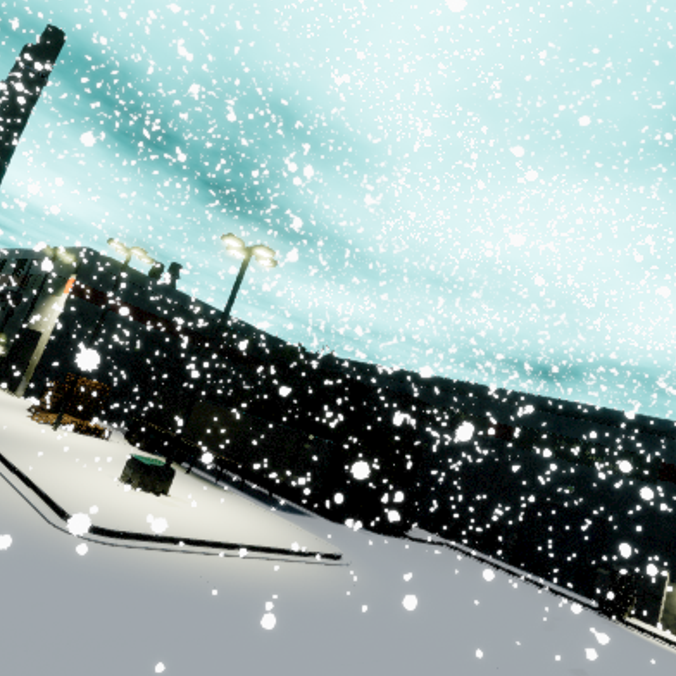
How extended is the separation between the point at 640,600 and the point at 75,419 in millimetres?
31604

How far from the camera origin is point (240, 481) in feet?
110

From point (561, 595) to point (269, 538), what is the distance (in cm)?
1920

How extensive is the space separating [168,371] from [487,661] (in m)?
34.6

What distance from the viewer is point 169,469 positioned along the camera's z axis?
2083 cm

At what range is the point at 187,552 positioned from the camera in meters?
15.4

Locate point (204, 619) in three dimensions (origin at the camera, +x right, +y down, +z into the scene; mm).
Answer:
(-2653, 5665, 11202)

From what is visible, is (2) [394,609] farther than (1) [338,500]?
Yes

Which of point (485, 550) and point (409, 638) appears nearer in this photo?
point (409, 638)

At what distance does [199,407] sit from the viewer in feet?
115

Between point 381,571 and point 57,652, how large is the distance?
1494 cm

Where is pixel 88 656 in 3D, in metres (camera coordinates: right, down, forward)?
(-3.72, 4.79, 8.46)

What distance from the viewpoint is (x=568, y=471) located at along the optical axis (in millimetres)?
34019

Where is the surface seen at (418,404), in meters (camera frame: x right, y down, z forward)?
(5.28, 4.37, 35.75)

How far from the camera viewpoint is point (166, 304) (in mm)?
43174

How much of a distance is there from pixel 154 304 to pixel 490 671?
116 feet

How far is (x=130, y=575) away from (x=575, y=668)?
1339 centimetres

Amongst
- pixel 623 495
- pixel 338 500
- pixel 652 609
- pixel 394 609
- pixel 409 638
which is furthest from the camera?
pixel 623 495

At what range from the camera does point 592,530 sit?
32280 mm

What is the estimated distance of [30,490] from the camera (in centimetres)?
1619

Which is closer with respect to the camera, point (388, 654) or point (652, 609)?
point (388, 654)

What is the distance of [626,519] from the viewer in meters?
31.0

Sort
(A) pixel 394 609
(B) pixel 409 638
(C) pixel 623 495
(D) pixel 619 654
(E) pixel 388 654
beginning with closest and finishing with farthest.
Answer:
(E) pixel 388 654 < (B) pixel 409 638 < (A) pixel 394 609 < (D) pixel 619 654 < (C) pixel 623 495
